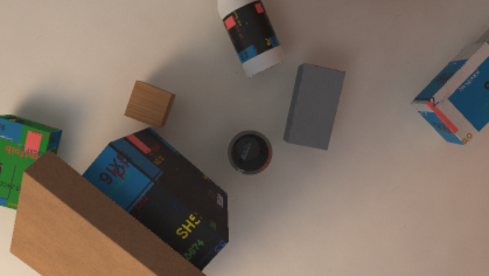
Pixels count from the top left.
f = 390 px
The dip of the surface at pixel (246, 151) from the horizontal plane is 1 deg.
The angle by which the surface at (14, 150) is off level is 0 deg.
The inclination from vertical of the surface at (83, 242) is 44 deg.
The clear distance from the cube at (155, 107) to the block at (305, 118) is 124 mm.
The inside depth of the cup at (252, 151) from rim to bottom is 33 mm.
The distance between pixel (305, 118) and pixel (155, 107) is 151 mm.
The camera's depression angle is 84 deg.
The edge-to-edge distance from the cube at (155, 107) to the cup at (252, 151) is 71 mm.
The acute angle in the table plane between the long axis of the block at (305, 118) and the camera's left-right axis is 79 deg.
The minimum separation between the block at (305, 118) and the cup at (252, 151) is 17 mm.
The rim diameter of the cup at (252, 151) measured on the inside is 39 mm.
